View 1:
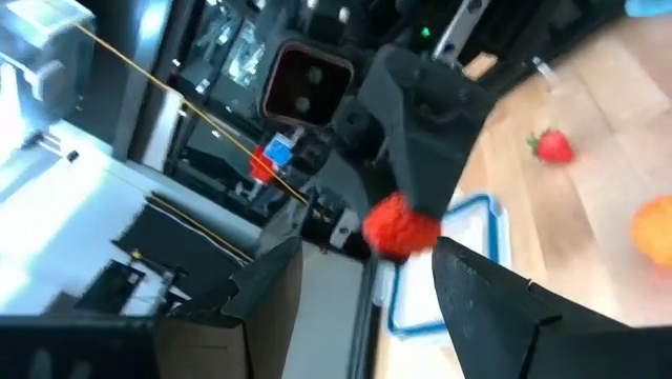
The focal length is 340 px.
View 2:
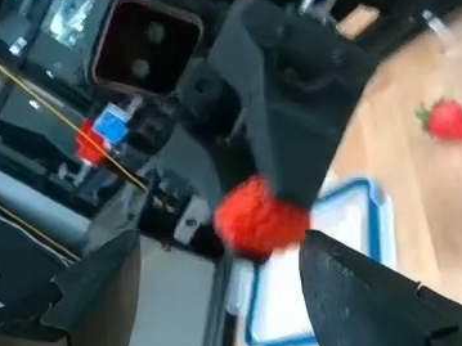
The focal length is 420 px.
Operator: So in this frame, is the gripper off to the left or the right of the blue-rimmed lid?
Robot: Left.
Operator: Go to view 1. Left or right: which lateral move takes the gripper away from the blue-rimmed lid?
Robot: Left.
